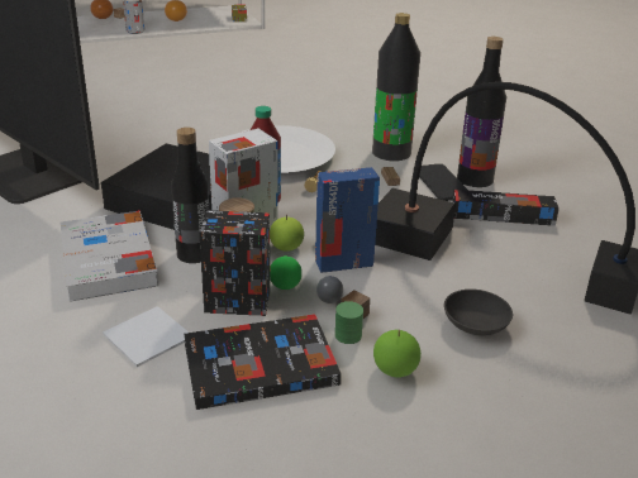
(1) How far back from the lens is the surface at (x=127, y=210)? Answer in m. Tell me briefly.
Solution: Close to 1.36 m.
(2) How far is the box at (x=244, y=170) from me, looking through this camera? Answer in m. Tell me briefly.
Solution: Estimated at 1.24 m.
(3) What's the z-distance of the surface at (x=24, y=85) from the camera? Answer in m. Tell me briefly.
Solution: It's 1.35 m away.
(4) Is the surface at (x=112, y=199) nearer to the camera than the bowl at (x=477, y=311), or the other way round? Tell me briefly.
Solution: The bowl at (x=477, y=311) sits closer.
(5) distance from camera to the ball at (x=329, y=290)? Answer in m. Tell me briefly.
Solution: I'd estimate 1.13 m.
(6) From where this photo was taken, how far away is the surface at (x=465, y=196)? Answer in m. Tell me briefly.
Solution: It's about 1.39 m away.
